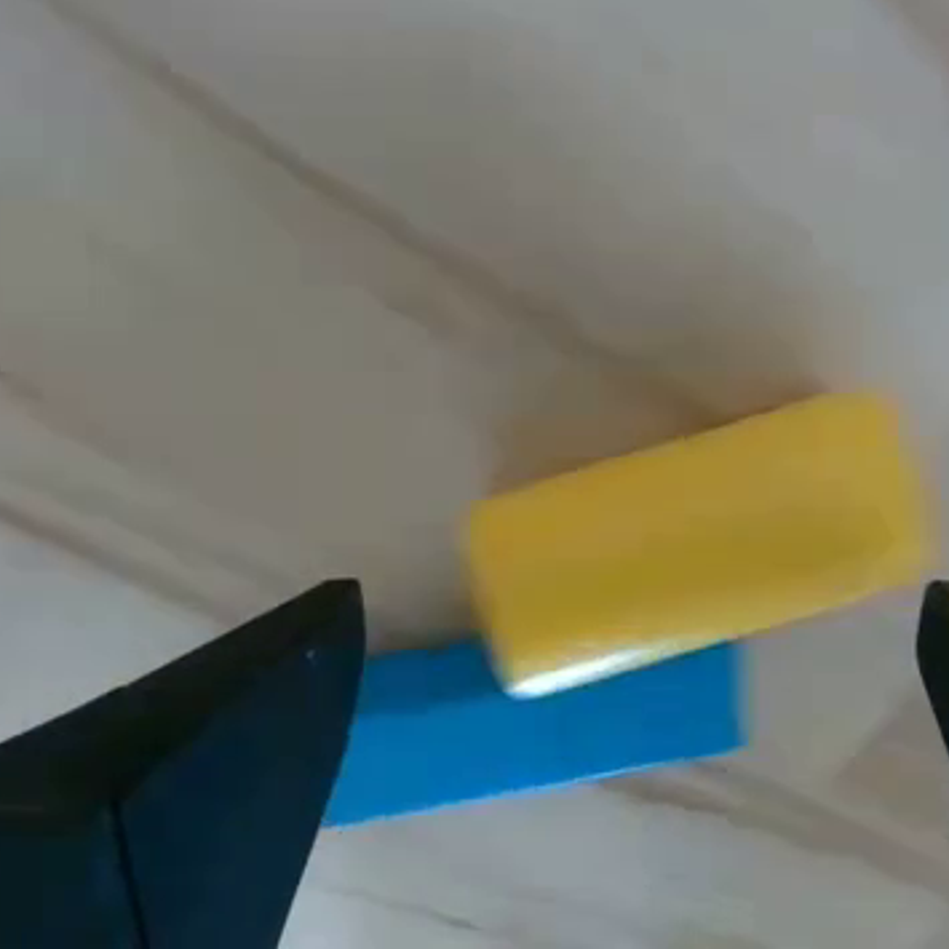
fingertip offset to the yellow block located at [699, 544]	0.7 cm to the right, 0.6 cm up, 1.0 cm forward
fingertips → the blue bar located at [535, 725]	3.9 cm
